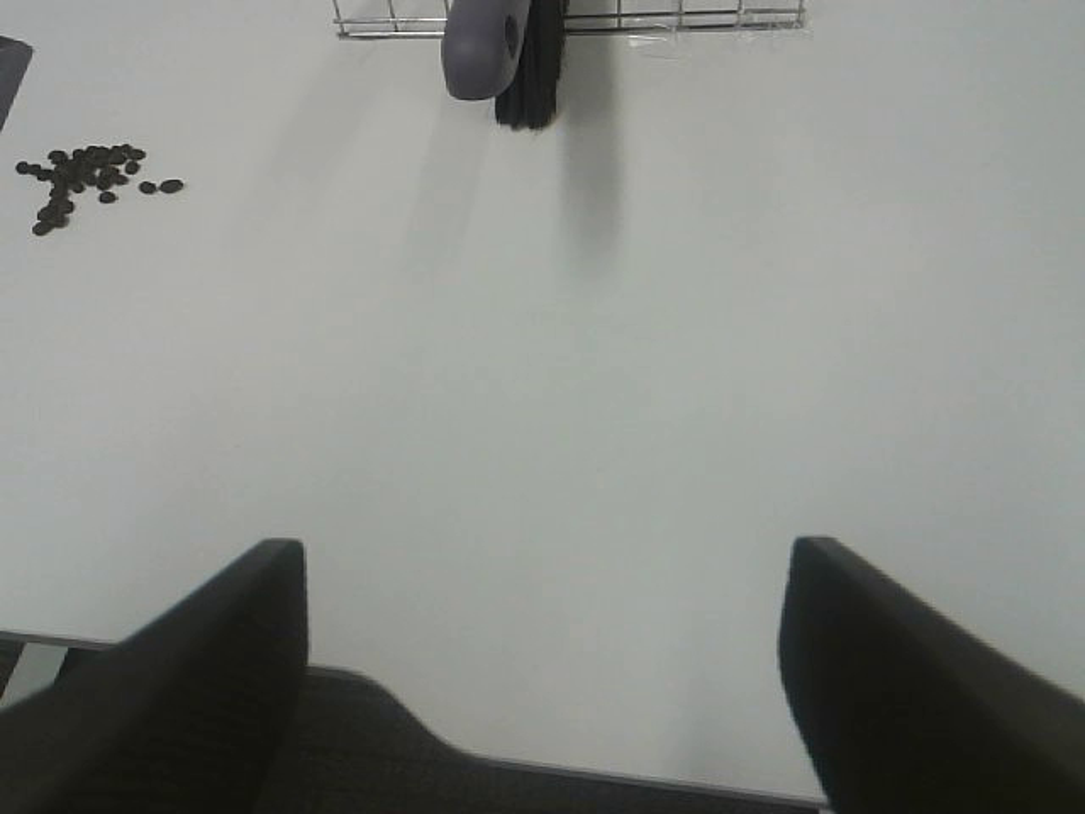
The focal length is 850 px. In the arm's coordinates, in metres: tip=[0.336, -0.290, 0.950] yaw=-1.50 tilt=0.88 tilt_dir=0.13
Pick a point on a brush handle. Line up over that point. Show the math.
Brush handle: at (484, 33)
Going straight down, the gripper lands at: (569, 760)
Gap right in the image ≈ -0.026 m
Gap up in the image ≈ 0.251 m
Image right, in the arm's axes = (cos(yaw), sin(yaw)) = (cos(-1.50), sin(-1.50)) = (0.071, -0.997)
Image up, in the arm's axes = (-sin(yaw), cos(yaw)) = (0.997, 0.071)
Move = gap right × image right + gap up × image up = -0.026 × (0.071, -0.997) + 0.251 × (0.997, 0.071) = (0.248, 0.044) m
New position = tip + move = (0.336, -0.290) + (0.248, 0.044) = (0.584, -0.246) m
Distance to move = √(0.248² + 0.044²) = 0.252 m
Lined up before the move (within 0.02 m)? 0.252 ≥ 0.02, so no
